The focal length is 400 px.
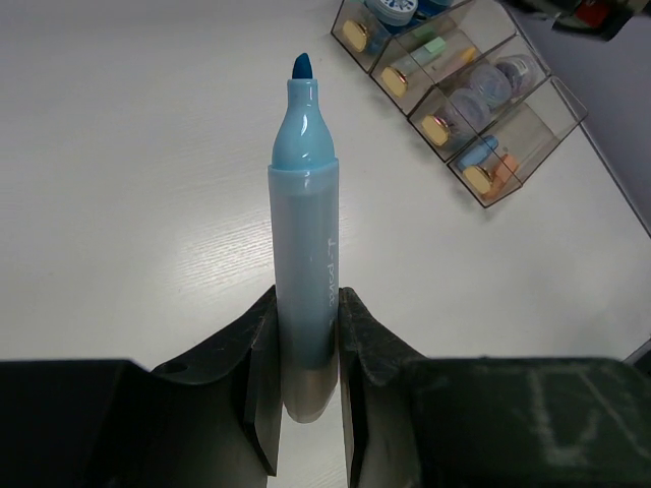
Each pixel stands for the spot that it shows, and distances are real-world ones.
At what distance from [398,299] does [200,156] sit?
9.98 inches

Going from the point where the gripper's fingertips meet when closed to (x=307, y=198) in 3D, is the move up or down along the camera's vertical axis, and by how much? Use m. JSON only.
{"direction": "up", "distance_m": 0.029}

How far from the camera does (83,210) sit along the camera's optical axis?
34.9 centimetres

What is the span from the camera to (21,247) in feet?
1.06

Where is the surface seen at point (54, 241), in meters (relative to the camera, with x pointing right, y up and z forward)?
(-0.232, 0.007, 0.333)

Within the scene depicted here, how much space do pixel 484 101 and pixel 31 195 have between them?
506 mm

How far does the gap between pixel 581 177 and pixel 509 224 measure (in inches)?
7.56

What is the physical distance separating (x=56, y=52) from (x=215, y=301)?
29.6cm

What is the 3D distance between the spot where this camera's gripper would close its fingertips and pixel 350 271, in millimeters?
269

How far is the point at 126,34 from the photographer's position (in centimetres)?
42.4

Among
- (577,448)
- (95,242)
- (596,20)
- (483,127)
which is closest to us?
(577,448)

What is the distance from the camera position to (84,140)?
0.37m

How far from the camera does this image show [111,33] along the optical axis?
1.371 ft

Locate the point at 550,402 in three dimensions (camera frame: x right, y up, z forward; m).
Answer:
(0.018, -0.012, 0.032)

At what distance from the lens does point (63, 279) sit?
0.33 meters

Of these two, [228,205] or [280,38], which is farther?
[280,38]

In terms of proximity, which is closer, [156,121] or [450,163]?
[156,121]

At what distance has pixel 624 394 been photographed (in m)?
0.03

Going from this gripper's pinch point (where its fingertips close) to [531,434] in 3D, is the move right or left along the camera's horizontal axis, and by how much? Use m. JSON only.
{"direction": "right", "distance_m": 0.022}

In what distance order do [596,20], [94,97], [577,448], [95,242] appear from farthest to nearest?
[94,97]
[95,242]
[596,20]
[577,448]

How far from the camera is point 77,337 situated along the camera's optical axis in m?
0.32

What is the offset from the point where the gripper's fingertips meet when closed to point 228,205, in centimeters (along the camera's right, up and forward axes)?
(-9.4, 6.0, 24.7)

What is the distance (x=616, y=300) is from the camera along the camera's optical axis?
0.54m

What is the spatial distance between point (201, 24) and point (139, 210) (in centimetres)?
24.8

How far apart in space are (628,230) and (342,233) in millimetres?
477

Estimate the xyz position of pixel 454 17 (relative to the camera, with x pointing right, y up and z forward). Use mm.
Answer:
(185, 342, 580)

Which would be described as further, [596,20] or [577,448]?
[596,20]
